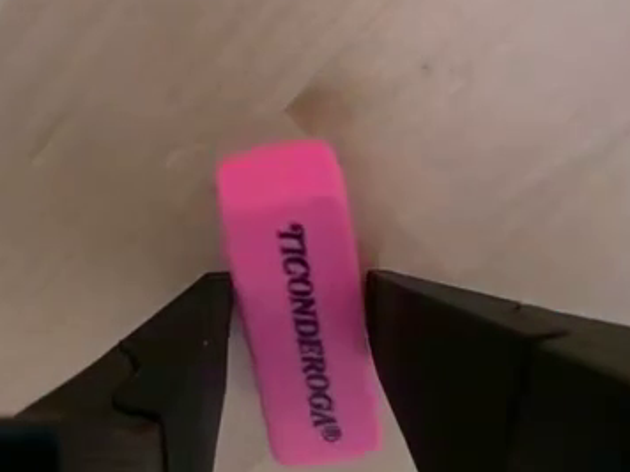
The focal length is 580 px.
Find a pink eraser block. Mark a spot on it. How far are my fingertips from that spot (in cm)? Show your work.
Where the fingertips would meet: at (304, 298), depth ≈ 10.9 cm
Pink eraser block: at (284, 211), depth ≈ 9.4 cm
Forward = object depth - fingertip depth = 9.4 - 10.9 = -1.5 cm
Right of the fingertips ≈ -0.5 cm
Down from the fingertips ≈ -1.7 cm
Distance = sqrt(forward^2 + right^2 + down^2) = sqrt((-1.5)^2 + (-0.5)^2 + (-1.7)^2) = 2.3 cm
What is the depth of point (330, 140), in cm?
10.1
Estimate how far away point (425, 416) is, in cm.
8.3
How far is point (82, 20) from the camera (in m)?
0.10
